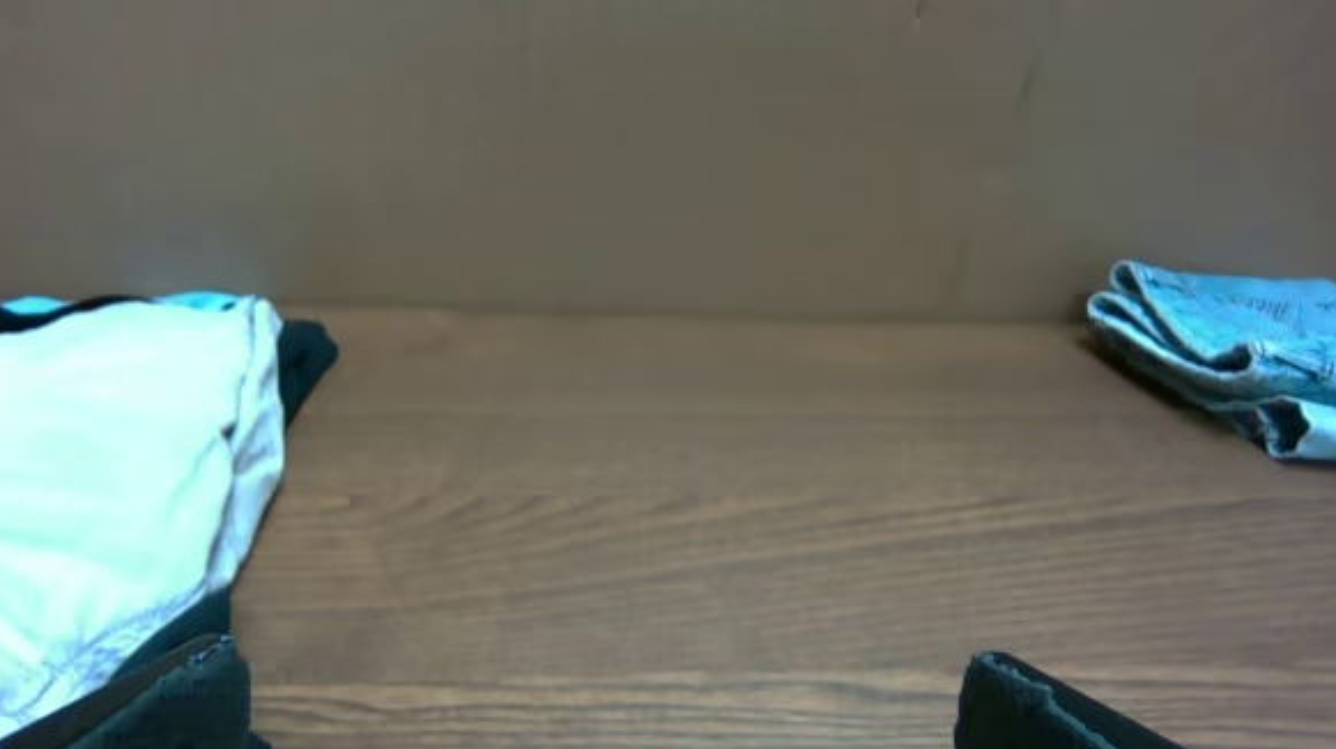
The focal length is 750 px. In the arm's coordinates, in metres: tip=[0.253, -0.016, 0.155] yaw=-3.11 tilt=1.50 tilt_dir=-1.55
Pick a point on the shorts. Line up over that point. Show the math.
Shorts: at (33, 506)
Where the gripper would land: below the picture
Error right in the picture: about -0.224 m
Error up in the picture: about 0.173 m
Picture right, in the arm's axes = (cos(yaw), sin(yaw)) = (cos(-3.11), sin(-3.11)) = (-1.000, -0.032)
Picture up, in the arm's axes = (-sin(yaw), cos(yaw)) = (0.032, -1.000)
Move = error right * picture right + error up * picture up = -0.224 * (-1.000, -0.032) + 0.173 * (0.032, -1.000) = (0.230, -0.166) m
New position = tip + move = (0.253, -0.016) + (0.230, -0.166) = (0.483, -0.182) m
Distance to move = sqrt(0.230^2 + (-0.166)^2) = 0.284 m
Already lined up (within 0.02 m)? 0.284 >= 0.02, so no
